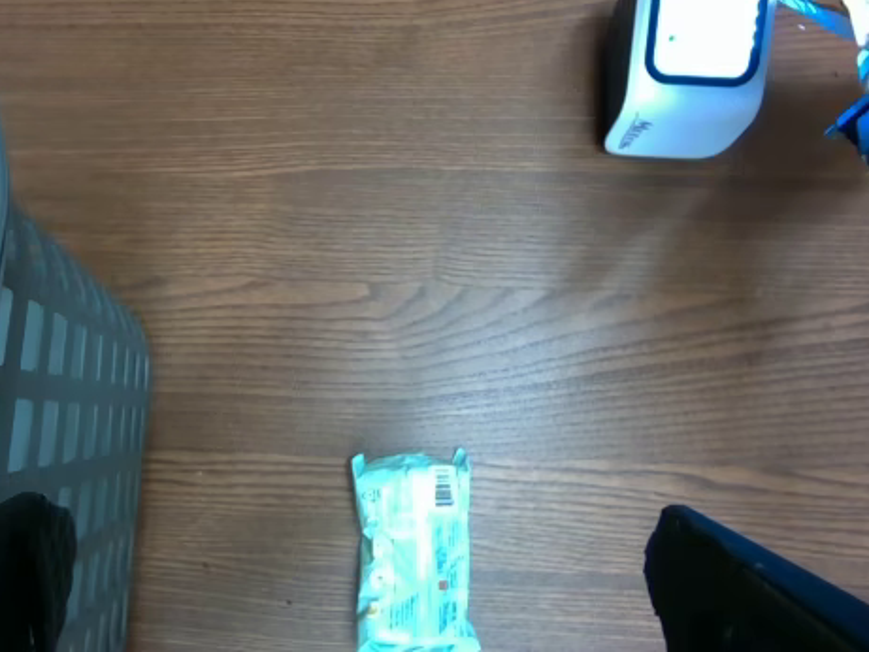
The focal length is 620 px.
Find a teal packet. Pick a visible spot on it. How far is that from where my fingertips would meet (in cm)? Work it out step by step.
Where the fingertips would meet: at (349, 532), depth ≈ 9.5 cm
Teal packet: at (413, 485), depth ≈ 39.4 cm
Ahead = object depth − fingertip depth = 39.4 − 9.5 = 29.9 cm
Right of the fingertips ≈ 3.8 cm
Down from the fingertips ≈ 7.5 cm
Distance = √(ahead² + right² + down²) = √(29.9² + 3.8² + 7.5²) = 31.1 cm
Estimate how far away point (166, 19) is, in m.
0.481
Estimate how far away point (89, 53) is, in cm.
47.7
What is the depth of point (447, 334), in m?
0.432
